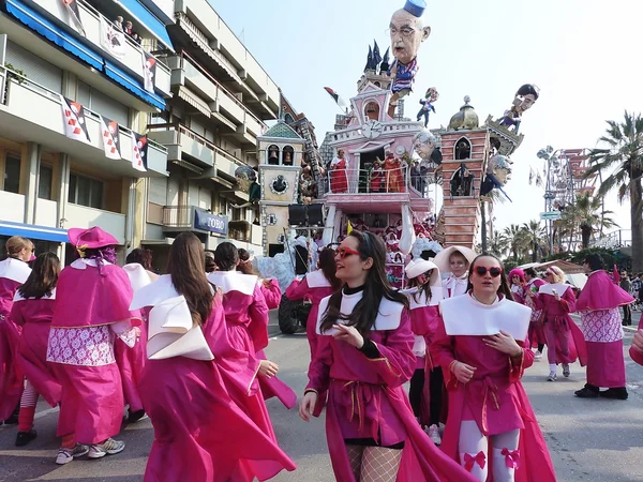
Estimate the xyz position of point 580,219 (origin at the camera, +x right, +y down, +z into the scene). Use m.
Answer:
(22.20, -1.88, 44.78)

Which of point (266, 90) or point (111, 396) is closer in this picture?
point (111, 396)

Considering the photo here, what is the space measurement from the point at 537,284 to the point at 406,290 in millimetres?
4409

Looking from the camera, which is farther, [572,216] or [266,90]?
[572,216]

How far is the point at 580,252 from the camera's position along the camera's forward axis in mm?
36188

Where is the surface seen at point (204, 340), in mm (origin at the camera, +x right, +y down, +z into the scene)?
(-672, 567, 2988)

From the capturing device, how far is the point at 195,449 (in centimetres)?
292

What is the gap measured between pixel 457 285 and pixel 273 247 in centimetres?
1205

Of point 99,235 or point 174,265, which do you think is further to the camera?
point 99,235

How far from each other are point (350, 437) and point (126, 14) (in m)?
20.4

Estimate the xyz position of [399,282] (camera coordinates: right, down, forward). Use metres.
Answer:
(2.05, 1.09, 13.80)

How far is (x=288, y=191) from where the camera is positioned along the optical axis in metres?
18.5

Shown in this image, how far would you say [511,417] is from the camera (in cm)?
293

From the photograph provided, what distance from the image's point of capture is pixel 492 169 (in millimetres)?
17562

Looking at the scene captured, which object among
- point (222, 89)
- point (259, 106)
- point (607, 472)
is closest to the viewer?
point (607, 472)

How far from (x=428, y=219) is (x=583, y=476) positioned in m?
15.1

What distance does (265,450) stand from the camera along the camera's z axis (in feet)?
10.1

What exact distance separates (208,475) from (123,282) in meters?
2.19

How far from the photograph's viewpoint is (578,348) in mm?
7441

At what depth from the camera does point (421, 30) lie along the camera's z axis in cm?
2050

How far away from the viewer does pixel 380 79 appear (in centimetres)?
2130

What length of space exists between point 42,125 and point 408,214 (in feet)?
34.8

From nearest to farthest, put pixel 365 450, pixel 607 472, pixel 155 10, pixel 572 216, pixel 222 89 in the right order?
pixel 365 450, pixel 607 472, pixel 155 10, pixel 222 89, pixel 572 216
